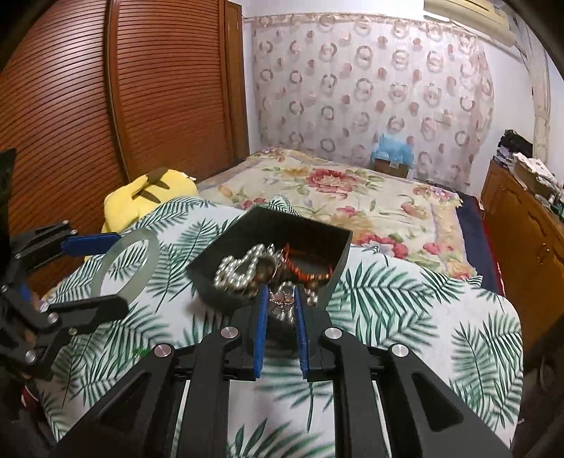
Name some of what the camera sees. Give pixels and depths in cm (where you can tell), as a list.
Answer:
- floral cover (353, 197): 97.6 cm
- box (226, 247): 24.3 cm
- bangle (155, 257)

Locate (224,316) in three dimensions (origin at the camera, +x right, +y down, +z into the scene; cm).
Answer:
(-6.0, 8.4, 21.5)

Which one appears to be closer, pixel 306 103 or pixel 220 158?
pixel 220 158

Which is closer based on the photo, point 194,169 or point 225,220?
point 225,220

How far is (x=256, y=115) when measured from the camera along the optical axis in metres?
2.045

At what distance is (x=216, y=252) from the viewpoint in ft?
0.754

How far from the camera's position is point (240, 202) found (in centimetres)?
92.9

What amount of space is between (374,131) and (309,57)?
2.997 feet

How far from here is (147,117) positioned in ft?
2.341

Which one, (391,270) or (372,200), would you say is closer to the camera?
(391,270)

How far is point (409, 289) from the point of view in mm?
224

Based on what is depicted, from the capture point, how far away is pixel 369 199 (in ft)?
3.175

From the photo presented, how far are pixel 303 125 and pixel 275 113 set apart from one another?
1.086 ft

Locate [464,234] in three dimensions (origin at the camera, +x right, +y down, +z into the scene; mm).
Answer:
(835, -15, 727)

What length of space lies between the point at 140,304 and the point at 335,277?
0.771 ft

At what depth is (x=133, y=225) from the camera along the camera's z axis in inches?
14.17

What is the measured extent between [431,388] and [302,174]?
1208mm

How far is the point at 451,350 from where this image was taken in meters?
0.153
